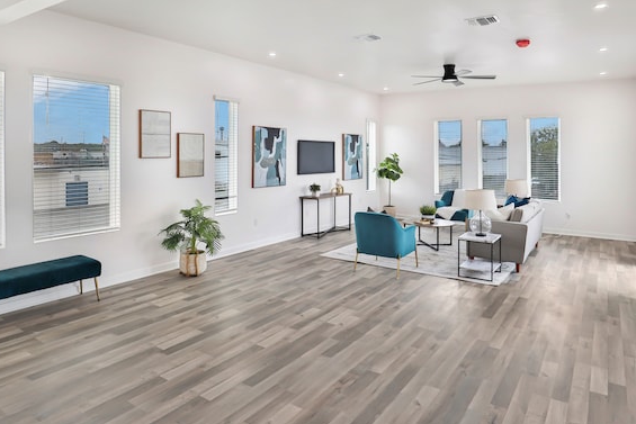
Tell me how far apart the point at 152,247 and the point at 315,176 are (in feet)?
13.1

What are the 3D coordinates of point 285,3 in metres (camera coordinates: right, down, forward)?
(-0.32, -2.05, 4.60)

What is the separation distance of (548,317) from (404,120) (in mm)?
7440

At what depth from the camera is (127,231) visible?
5.61 meters

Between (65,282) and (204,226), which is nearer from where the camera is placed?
(65,282)

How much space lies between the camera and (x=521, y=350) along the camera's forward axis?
3.62m

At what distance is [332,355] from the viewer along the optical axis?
3508 mm

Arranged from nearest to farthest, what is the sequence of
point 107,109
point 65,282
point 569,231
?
1. point 65,282
2. point 107,109
3. point 569,231

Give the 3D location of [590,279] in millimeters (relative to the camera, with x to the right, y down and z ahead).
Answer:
(3425, 851, 5848)

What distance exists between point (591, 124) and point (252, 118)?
6426 mm

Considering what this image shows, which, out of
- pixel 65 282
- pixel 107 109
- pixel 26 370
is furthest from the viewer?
pixel 107 109

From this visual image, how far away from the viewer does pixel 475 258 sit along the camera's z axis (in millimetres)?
6778

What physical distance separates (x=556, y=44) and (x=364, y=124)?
504cm

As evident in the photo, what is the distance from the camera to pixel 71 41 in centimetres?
499

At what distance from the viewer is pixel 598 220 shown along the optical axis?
899 cm

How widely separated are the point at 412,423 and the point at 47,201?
4.28 m

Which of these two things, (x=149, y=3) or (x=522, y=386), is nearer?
(x=522, y=386)

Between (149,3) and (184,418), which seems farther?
(149,3)

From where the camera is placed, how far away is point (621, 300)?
4.95 meters

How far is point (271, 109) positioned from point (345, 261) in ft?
9.66

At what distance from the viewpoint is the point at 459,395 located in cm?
291

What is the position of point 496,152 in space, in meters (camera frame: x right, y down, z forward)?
(3.85, -1.28, 10.03)

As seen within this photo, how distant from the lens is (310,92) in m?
8.79
